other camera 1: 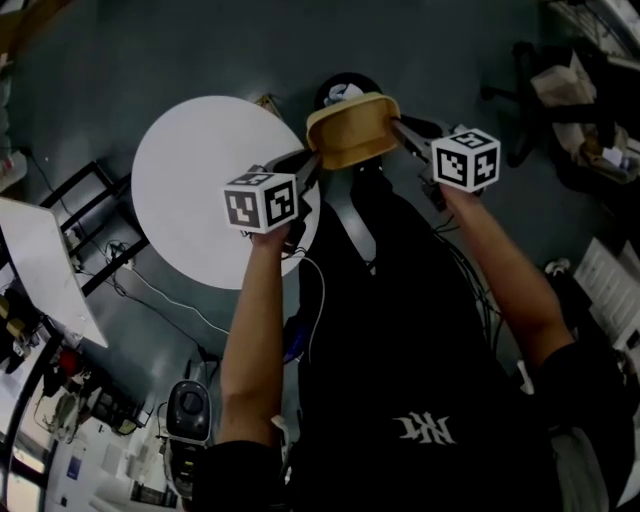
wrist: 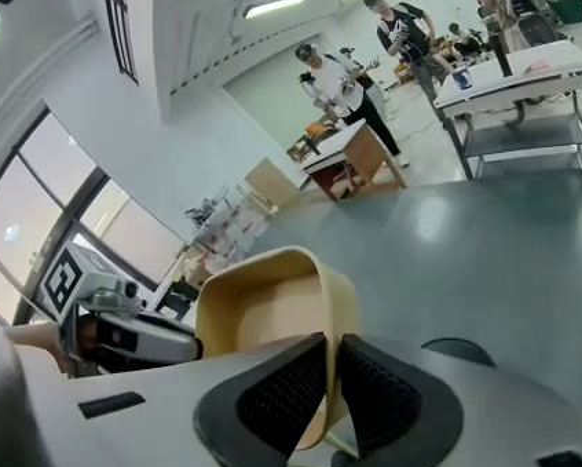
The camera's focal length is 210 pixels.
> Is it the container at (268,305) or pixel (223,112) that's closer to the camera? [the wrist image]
That would be the container at (268,305).
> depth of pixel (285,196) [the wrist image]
That's 3.98 meters.
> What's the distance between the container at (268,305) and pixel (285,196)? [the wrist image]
It's about 3.89 meters.
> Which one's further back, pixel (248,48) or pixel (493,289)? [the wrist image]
It's pixel (248,48).
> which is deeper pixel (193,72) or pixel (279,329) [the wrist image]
Pixel (193,72) sits farther back.
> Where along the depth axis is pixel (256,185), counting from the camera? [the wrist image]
Around 3.75 meters.
